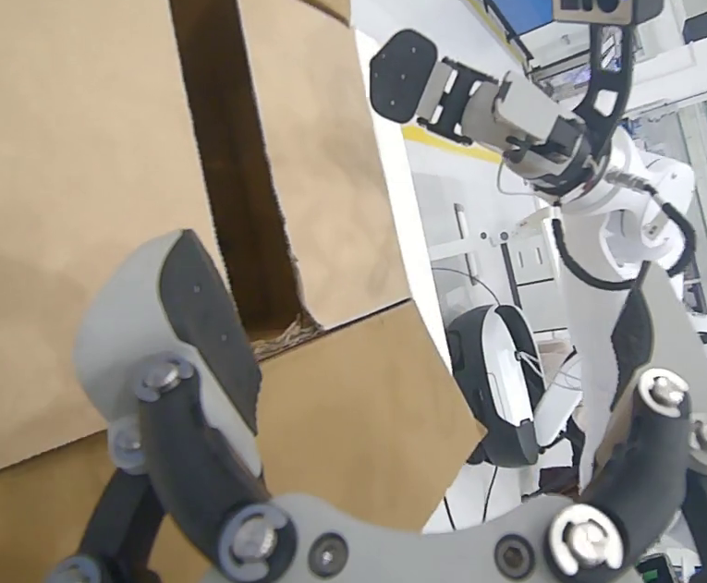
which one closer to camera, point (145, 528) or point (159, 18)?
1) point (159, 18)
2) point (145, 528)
2)
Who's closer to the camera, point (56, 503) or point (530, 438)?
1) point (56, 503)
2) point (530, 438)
1)
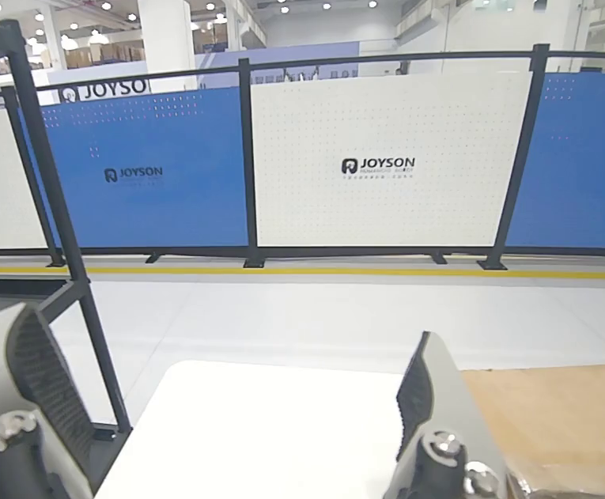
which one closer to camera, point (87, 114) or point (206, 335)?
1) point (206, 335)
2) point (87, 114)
1)
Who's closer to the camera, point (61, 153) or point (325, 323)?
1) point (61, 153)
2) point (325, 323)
2)
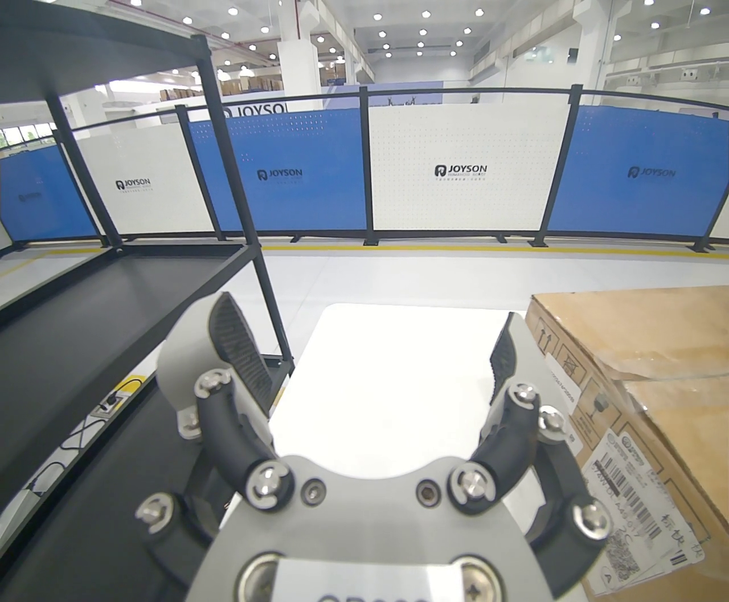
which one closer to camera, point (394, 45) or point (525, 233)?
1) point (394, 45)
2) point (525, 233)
2)
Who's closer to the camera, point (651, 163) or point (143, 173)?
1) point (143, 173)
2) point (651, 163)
2)
